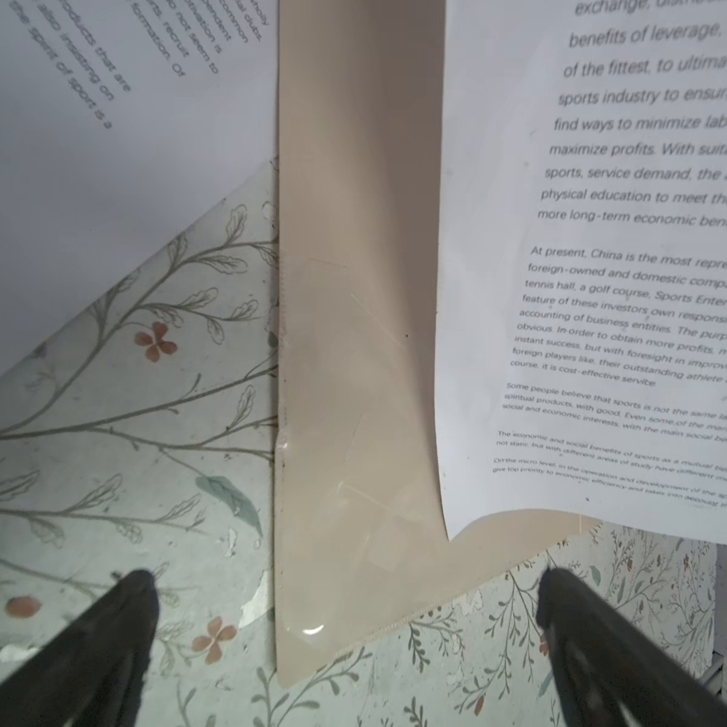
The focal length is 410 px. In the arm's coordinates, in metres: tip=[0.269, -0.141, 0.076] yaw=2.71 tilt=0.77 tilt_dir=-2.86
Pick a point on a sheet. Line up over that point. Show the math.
Sheet: at (705, 294)
Going straight down, the gripper lands at: (235, 508)
Error right in the picture ~ 0.151 m
Error up in the picture ~ 0.075 m
Picture right, in the arm's axes = (cos(yaw), sin(yaw)) = (cos(2.71), sin(2.71)) = (-0.908, 0.418)
Picture up, in the arm's axes = (-sin(yaw), cos(yaw)) = (-0.418, -0.908)
Move = error right * picture right + error up * picture up = 0.151 * (-0.908, 0.418) + 0.075 * (-0.418, -0.908) = (-0.168, -0.005) m
New position = tip + move = (0.269, -0.141) + (-0.168, -0.005) = (0.101, -0.146) m
Distance to move = sqrt((-0.168)**2 + (-0.005)**2) = 0.168 m
Lined up already (within 0.02 m)? 0.168 >= 0.02, so no
